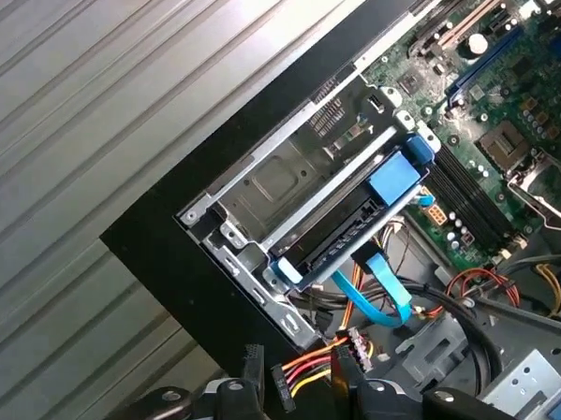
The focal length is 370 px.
Is the disk at 349,229 or is the loose power connector at 297,372 the farther one from the camera? Answer: The disk.
Is the surface at 164,166 or is the surface at 132,246 the farther one from the camera? Answer: The surface at 164,166.
Is the surface at 109,75 or is the surface at 534,374 the farther one from the camera? Answer: The surface at 109,75.
Is the surface at 520,197 or is the surface at 418,353 the farther one from the camera? Answer: The surface at 520,197.
Find the depth of the surface at 516,304. Report lengths in inches. Answer: 13.1 in.
Measure the surface at 516,304 to the disk at 349,229, straight line. Report lengths in inches. Answer: 8.5 in.
how far is it the loose power connector at 297,372 to the surface at 109,75
Report lengths in inches. Answer: 13.1 in.
Q: distance between the surface at 418,353 and the surface at 164,166 (inches)? Answer: 11.6 in.
